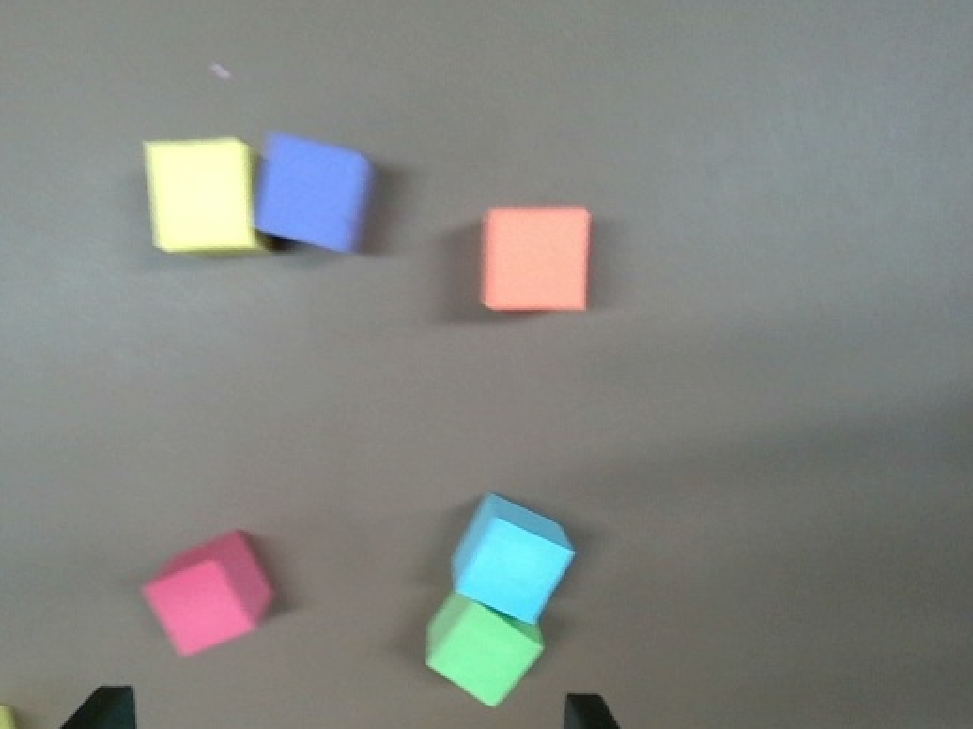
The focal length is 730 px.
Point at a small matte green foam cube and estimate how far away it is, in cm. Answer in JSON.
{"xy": [479, 649], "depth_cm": 50.5}
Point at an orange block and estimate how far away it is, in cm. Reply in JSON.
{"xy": [534, 245], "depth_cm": 44.3}
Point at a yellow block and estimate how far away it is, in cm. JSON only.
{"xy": [200, 179], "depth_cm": 44.4}
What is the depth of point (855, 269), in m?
0.495
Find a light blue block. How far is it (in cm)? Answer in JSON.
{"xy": [513, 555], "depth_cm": 49.0}
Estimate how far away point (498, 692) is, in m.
0.512
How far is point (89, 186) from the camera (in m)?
0.507
